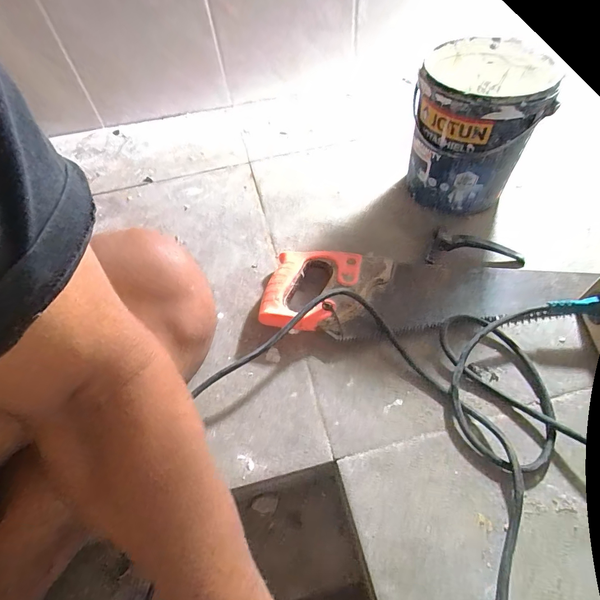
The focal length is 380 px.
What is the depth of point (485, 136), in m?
0.453
